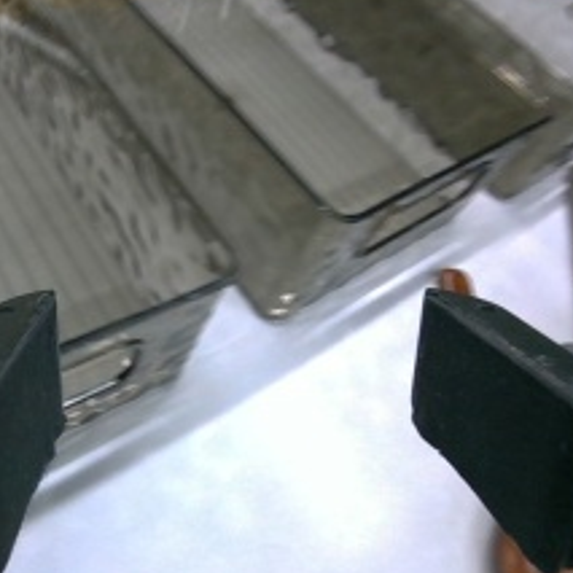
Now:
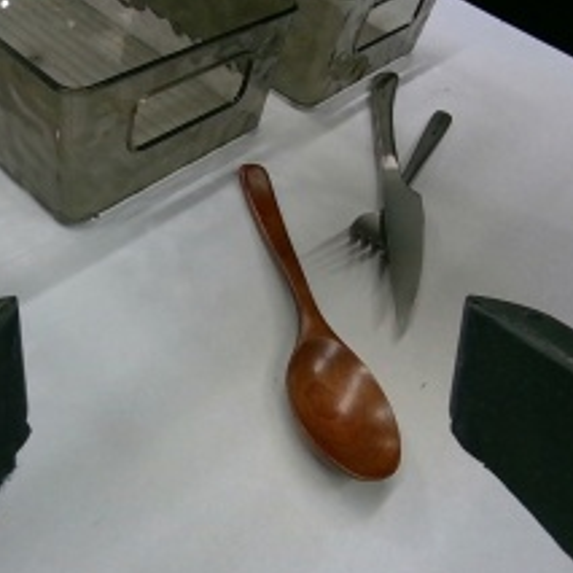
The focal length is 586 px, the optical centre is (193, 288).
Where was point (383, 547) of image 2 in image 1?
out of view
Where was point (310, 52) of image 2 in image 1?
[530, 146]
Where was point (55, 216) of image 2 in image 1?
[255, 307]
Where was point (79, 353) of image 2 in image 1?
[281, 482]
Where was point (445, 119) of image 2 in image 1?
out of view
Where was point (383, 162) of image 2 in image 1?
out of view
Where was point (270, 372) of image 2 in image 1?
[471, 531]
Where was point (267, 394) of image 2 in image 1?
[469, 558]
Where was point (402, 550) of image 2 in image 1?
out of view
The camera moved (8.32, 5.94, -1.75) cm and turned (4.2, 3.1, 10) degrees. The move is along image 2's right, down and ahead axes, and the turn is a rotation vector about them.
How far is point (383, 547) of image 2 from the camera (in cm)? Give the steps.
Match in image 1: out of view, so can't triangulate
Depth ≈ 21.1 cm
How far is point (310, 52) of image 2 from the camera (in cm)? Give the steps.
Match in image 1: (530, 146)
Lens distortion: small
Corrected for the turn = (530, 146) rotated by (-4.2, -3.1, -10) degrees = (459, 143)
Disparity in x = 459 − 310 = 149 px
Pixels from centre = 459 − 193 = 266 px
Depth = (focal length × move right − pixels from centre × move ahead) / disparity = (586 × 8.32 − 266 × (-1.75)) / 149 = (4875.52 − (-465.5)) / 149 = 5341.02 / 149 = 35.8 cm
